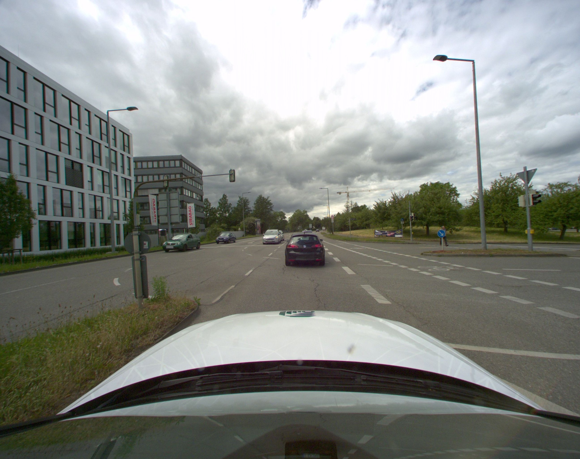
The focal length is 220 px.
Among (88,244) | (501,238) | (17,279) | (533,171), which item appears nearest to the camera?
(17,279)

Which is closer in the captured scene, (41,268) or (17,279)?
(17,279)

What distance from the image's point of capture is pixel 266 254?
14.3 metres

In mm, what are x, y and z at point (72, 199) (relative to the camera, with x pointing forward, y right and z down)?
(24837, -25323, -3287)

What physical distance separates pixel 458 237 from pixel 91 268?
33854 mm

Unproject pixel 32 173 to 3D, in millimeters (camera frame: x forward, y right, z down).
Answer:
(20908, -25228, -5185)

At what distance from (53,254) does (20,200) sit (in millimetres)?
9323

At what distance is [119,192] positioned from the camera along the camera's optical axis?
104ft

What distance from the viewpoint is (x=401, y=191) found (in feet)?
116

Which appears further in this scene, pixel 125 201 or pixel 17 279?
pixel 125 201

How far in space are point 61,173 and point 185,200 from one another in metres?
30.2

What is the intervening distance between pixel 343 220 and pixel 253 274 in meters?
61.0

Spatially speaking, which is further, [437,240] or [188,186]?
[188,186]

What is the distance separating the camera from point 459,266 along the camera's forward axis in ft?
27.4

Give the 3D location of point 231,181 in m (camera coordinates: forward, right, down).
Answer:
(16.67, -4.82, -3.53)

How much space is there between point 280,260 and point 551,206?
29.7m

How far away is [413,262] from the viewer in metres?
9.50

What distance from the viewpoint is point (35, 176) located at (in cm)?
2120

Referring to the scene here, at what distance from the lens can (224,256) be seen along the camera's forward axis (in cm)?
1431

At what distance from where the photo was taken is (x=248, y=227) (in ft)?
212

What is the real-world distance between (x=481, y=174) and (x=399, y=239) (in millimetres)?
16277

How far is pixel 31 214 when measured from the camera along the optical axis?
15.6m

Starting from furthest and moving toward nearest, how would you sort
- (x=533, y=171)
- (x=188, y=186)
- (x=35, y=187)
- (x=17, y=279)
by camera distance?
(x=188, y=186) > (x=35, y=187) > (x=533, y=171) > (x=17, y=279)
